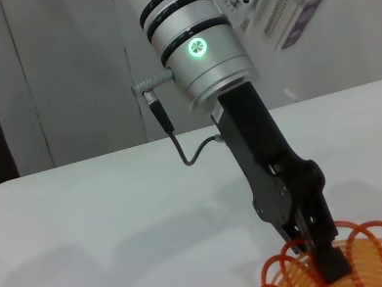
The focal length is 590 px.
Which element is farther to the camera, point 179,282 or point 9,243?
point 9,243

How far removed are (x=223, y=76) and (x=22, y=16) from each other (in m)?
1.601

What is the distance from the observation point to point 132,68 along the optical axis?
2.023 meters

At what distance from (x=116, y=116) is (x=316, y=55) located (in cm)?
93.7

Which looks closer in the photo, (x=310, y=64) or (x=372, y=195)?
(x=372, y=195)

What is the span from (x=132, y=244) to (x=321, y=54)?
0.852 metres

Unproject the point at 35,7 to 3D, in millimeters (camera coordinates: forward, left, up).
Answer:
(1869, 495, 433)

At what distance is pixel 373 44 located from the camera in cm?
106.2

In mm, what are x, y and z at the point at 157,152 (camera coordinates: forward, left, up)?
(769, 44, -11)

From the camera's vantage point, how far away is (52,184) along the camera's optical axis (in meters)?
0.727

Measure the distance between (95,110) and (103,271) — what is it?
5.119 feet

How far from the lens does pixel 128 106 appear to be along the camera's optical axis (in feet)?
6.868

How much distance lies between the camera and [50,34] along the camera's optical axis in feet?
6.288

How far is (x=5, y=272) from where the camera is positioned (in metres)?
0.571

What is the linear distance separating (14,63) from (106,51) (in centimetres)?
31.0

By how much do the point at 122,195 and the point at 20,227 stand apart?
0.389 feet

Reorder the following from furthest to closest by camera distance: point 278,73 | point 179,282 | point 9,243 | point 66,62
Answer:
1. point 66,62
2. point 278,73
3. point 9,243
4. point 179,282

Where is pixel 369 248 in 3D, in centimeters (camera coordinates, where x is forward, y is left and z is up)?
(44.3, -13.0, -7.6)

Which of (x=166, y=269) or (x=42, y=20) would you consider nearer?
(x=166, y=269)

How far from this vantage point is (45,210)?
67.0 cm

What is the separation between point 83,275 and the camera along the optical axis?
1.800 feet

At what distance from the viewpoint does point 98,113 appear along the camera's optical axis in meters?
2.076

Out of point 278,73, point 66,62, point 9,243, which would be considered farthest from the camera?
point 66,62
